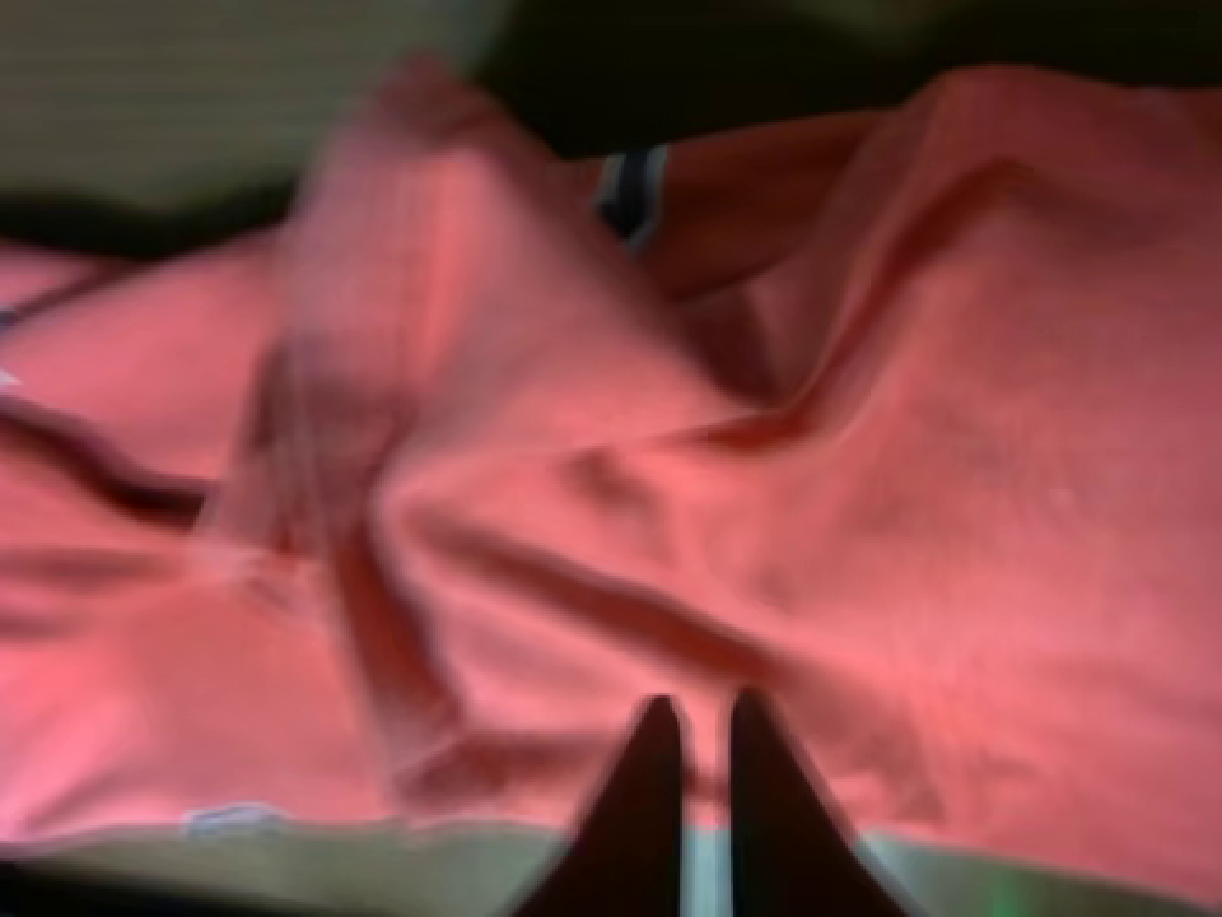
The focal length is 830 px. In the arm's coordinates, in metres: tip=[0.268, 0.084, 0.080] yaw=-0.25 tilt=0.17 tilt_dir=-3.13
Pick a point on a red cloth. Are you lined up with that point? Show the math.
Red cloth: pixel (887, 454)
Going straight down, the gripper lands at: (759, 487)
Gap right in the picture ≈ 0.023 m
Gap up in the picture ≈ 0.009 m
Picture right, in the arm's axes = (cos(yaw), sin(yaw)) = (cos(-0.25), sin(-0.25)) = (0.969, -0.247)
Picture up, in the arm's axes = (-sin(yaw), cos(yaw)) = (0.247, 0.969)
Move = gap right · picture right + gap up · picture up = 0.023 · (0.969, -0.247) + 0.009 · (0.247, 0.969) = (0.025, 0.003) m
Goal = tip + move = (0.268, 0.084) + (0.025, 0.003) = (0.293, 0.087) m
Length of the move = √(0.025² + 0.003²) = 0.025 m
Lined up (within 0.02 m)? 0.025 ≥ 0.02, so no
